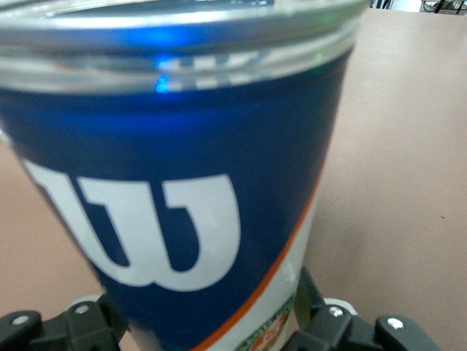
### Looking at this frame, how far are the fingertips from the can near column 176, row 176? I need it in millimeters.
Looks like 103 millimeters.

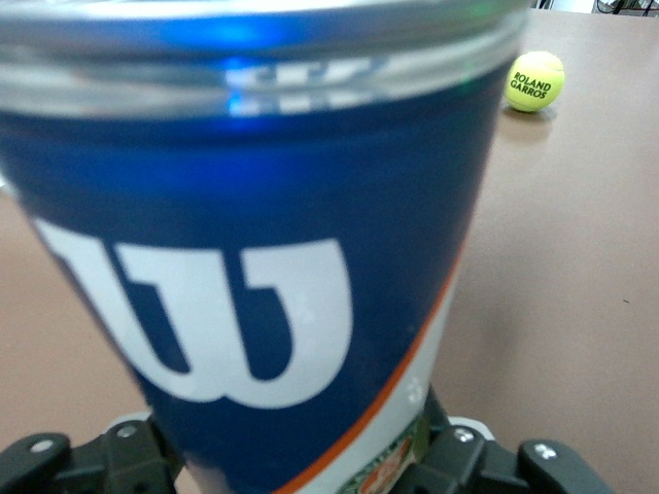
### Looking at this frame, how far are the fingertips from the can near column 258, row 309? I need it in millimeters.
Looks like 95 millimeters.

